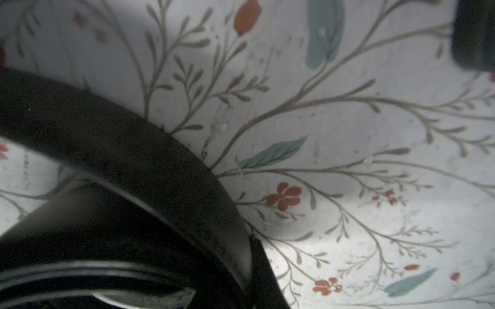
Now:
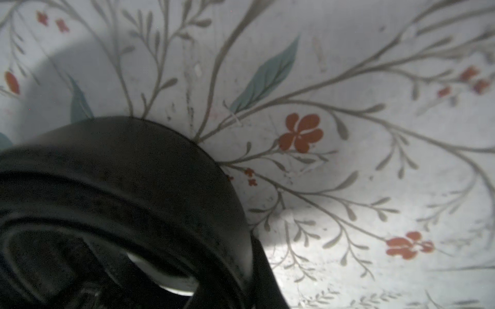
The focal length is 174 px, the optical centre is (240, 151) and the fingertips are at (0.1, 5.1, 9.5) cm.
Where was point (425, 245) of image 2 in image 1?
[337, 287]
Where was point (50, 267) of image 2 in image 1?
out of view
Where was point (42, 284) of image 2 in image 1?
out of view
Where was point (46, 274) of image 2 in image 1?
out of view
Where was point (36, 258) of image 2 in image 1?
out of view
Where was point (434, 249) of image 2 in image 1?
[341, 290]
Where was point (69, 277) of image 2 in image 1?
out of view
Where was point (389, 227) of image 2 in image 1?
[320, 272]
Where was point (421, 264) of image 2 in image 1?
[331, 299]
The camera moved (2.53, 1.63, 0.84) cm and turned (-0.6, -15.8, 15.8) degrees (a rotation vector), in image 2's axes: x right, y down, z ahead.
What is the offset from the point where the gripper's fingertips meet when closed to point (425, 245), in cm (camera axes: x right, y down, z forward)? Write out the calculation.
Match in image 1: (337, 287)
Lens distortion: small
With the camera's turn undone = (337, 287) rotated by (0.6, 15.8, -15.8) degrees = (459, 273)
Shift in x = 459 - 425 = 34 px
Pixels from centre = 459 - 240 = 219 px
Depth = (focal length * move right - pixels from centre * move ahead) / shift = (174 * 2.53 - 219 * 0.84) / 34 = (440.22 - 183.96) / 34 = 256.26 / 34 = 7.5 cm
Right of the camera ≈ 8.0 cm
Down from the camera ≈ 3.8 cm
Offset = (right, down, depth) - fingertips = (8.0, 3.8, 7.5) - (0.1, 5.1, 9.5) = (7.9, -1.3, -2.0) cm
Is that point where the fingertips would close? no
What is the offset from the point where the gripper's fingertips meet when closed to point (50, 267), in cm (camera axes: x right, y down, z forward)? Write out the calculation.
Match in image 1: out of view, so can't triangulate
Depth ≈ 8.4 cm
Right of the camera ≈ -9.3 cm
Down from the camera ≈ 5.3 cm
Offset = (right, down, depth) - fingertips = (-9.3, 5.3, 8.4) - (0.1, 5.1, 9.5) = (-9.4, 0.2, -1.1) cm
Is that point where the fingertips would close? no
